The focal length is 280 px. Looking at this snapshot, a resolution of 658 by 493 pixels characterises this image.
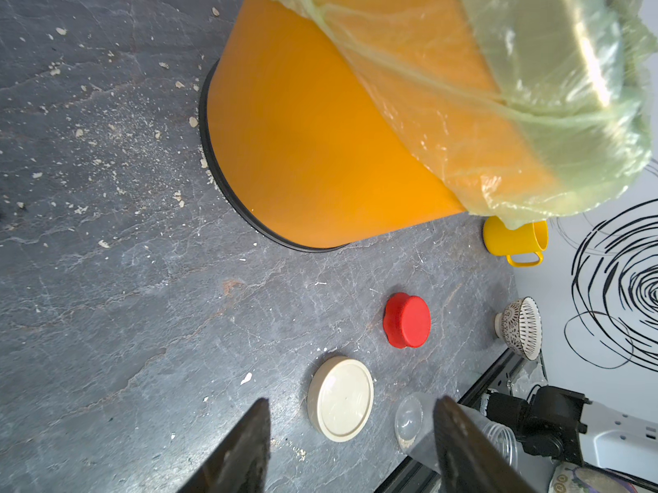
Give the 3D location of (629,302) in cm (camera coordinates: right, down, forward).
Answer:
(61.7, 10.9, 50.9)

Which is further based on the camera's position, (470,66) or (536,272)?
(536,272)

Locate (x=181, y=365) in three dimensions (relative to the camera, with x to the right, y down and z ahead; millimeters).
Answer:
(-121, 93, 240)

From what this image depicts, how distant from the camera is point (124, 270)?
0.23 m

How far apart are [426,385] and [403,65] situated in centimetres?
41.7

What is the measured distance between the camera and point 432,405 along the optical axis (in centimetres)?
40.4

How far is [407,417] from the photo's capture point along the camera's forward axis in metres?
0.37

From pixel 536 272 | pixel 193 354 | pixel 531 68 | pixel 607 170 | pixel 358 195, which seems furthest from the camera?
pixel 536 272

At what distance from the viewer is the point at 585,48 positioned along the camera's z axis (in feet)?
0.24

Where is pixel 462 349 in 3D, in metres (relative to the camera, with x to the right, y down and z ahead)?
(0.237, 0.171, 0.466)

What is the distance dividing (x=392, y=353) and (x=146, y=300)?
29.0cm

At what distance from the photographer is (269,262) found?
29.3 cm

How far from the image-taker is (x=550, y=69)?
0.08 metres

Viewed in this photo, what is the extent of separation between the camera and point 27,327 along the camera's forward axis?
7.76 inches

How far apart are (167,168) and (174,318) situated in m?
0.12

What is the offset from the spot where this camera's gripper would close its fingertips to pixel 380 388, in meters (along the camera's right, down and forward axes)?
(0.060, 0.123, 0.260)

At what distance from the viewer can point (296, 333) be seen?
299 mm

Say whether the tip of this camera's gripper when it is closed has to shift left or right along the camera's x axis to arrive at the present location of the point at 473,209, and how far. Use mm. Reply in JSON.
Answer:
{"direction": "right", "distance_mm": 72}

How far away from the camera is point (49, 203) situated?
0.691ft

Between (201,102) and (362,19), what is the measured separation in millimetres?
218

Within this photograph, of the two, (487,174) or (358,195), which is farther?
(358,195)

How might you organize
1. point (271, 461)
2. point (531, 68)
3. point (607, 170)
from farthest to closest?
point (271, 461), point (607, 170), point (531, 68)

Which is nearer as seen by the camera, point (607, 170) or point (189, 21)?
point (607, 170)

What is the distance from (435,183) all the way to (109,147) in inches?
9.77

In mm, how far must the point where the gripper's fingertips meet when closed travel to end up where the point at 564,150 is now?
119

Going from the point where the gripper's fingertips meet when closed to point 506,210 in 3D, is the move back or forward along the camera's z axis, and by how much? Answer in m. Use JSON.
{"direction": "forward", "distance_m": 0.043}
